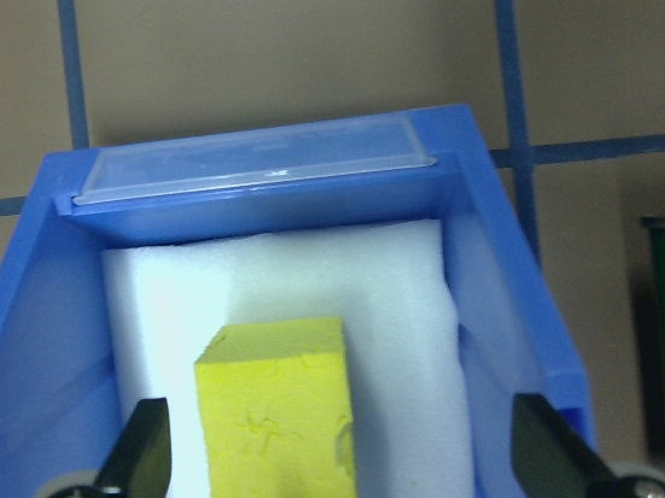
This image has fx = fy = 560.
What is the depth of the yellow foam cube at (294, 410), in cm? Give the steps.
Actual span: about 5.8 cm
Edge pixels: (201, 419), (350, 406)
Span in the image = sqrt((350 - 201)^2 + (419 - 406)^2) = 150 px
Distance from the camera = focal length * actual span / span in the image = 560 * 5.8 / 150 = 21.7 cm
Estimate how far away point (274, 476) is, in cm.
21.7
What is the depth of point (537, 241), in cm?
29.6
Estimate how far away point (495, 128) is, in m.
0.296
